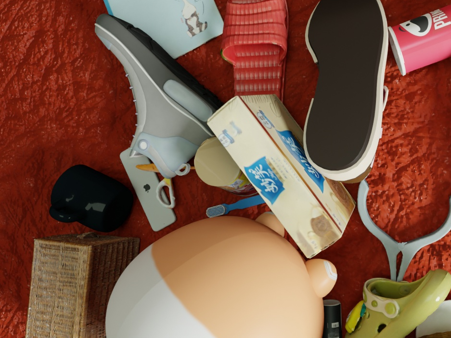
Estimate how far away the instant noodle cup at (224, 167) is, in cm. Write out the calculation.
Edges: (205, 140), (247, 196)
True size across the view ≈ 10.1 cm
Apparent size = √((247 − 205)² + (196 − 140)²) = 70 px
Focal length ≈ 440 px
Distance from the camera = focal length × true size ÷ apparent size = 440 × 10.1 ÷ 70 = 63.5 cm
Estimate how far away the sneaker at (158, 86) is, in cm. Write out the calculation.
Edges: (95, 27), (213, 135)
True size across the view ≈ 24.8 cm
Apparent size = √((213 − 95)² + (135 − 27)²) = 160 px
Distance from the camera = focal length × true size ÷ apparent size = 440 × 24.8 ÷ 160 = 68.2 cm
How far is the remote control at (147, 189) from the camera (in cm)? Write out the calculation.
Edges: (129, 147), (165, 227)
True size across the view ≈ 14.5 cm
Apparent size = √((165 − 129)² + (227 − 147)²) = 88 px
Distance from the camera = focal length × true size ÷ apparent size = 440 × 14.5 ÷ 88 = 72.5 cm
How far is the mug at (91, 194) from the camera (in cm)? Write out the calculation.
Edges: (52, 188), (132, 208)
True size across the view ≈ 12.8 cm
Apparent size = √((132 − 52)² + (208 − 188)²) = 82 px
Distance from the camera = focal length × true size ÷ apparent size = 440 × 12.8 ÷ 82 = 68.7 cm
